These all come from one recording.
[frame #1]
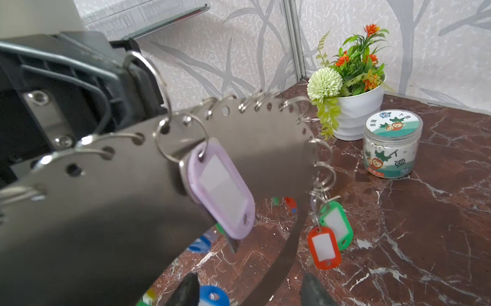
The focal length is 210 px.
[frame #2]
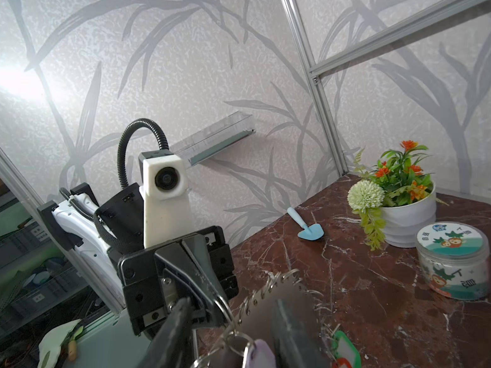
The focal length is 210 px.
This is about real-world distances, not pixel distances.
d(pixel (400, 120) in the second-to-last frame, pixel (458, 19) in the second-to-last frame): 26 centimetres
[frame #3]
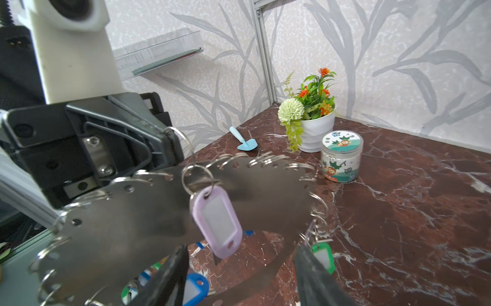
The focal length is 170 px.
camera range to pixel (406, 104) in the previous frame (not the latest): 60 centimetres
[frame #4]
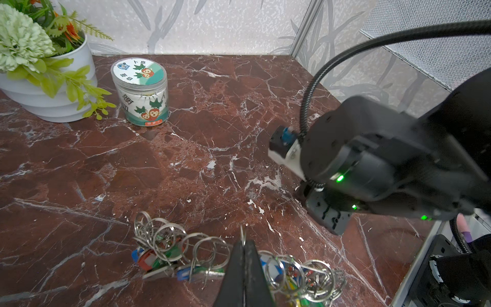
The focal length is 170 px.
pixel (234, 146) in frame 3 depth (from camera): 68 centimetres
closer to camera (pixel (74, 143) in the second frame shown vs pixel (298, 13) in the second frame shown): pixel (74, 143) in the second frame shown
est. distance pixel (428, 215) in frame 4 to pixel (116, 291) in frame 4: 32 centimetres
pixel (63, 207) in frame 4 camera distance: 23 centimetres
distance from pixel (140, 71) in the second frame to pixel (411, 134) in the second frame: 82 centimetres
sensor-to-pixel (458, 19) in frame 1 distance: 42 centimetres
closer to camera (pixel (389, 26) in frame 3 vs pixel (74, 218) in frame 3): pixel (74, 218) in frame 3
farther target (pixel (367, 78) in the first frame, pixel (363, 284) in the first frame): pixel (367, 78) in the first frame
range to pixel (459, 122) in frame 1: 42 centimetres
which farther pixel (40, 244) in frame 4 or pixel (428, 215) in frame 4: pixel (40, 244) in frame 4
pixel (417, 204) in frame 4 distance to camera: 14 centimetres
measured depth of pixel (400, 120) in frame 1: 36 centimetres
